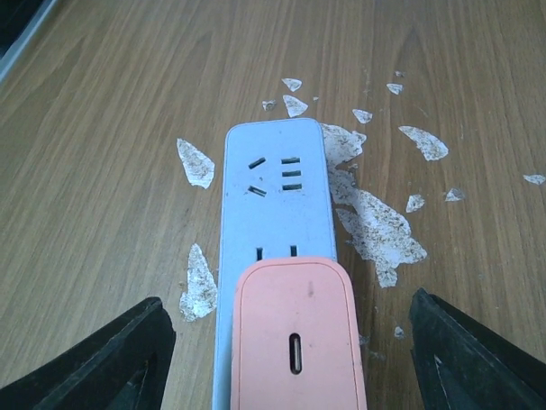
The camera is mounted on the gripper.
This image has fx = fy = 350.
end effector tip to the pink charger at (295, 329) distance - 0.02 m
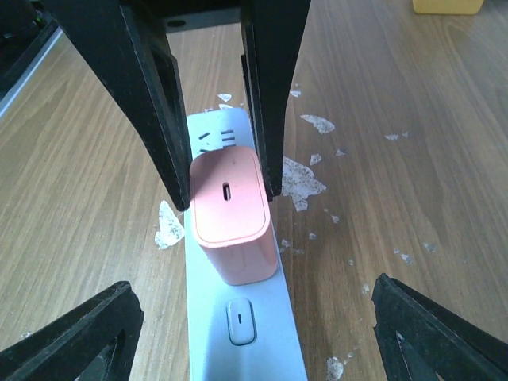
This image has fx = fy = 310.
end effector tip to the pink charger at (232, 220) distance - 0.03 m
